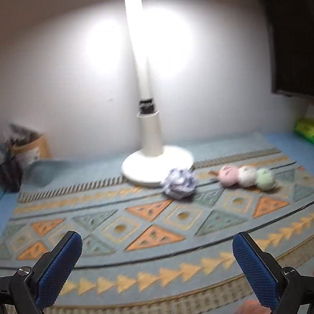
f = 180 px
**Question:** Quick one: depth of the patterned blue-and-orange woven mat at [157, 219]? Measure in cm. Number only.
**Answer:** 27.9

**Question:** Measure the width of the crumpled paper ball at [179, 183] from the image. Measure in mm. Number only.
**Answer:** 58

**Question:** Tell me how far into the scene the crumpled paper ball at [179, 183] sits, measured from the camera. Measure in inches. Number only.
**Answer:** 11.6

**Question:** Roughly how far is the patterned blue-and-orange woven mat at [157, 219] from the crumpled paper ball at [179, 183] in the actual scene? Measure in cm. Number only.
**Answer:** 6.7

